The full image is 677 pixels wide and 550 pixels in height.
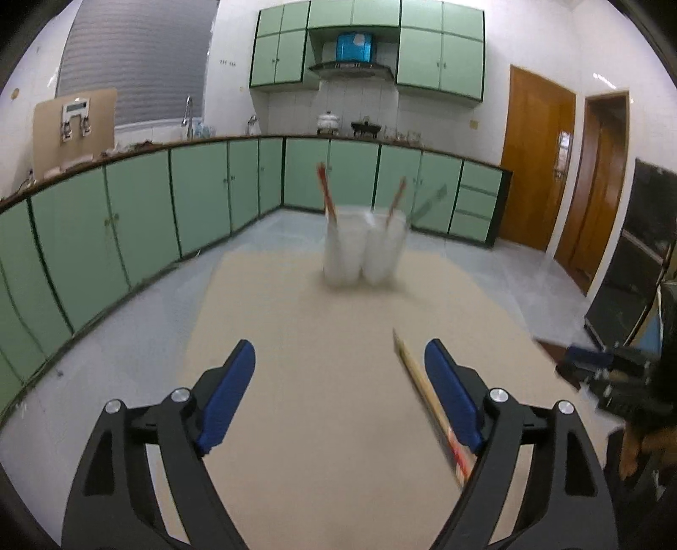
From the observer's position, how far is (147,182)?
103.9 cm

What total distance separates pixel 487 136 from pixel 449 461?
2.892m

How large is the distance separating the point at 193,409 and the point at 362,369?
27.6 cm

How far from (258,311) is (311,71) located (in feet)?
8.969

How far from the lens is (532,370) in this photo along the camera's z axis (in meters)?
0.315

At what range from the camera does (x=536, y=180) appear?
6.904 feet

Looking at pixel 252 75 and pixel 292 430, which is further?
pixel 252 75

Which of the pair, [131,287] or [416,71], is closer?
[131,287]

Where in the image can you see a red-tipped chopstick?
(327, 195)

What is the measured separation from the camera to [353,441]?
0.232m

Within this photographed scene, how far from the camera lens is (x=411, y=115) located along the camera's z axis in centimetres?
225.1

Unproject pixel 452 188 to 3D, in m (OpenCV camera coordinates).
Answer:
(0.982, -0.778, 2.030)

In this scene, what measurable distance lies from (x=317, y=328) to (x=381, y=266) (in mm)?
184

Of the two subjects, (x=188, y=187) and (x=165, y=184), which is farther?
(x=188, y=187)

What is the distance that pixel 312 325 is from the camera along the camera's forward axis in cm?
38.4

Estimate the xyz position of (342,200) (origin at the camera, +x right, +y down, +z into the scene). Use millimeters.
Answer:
(25, -730, 2403)

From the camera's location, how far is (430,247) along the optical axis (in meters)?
2.050

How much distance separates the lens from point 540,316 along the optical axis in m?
1.300
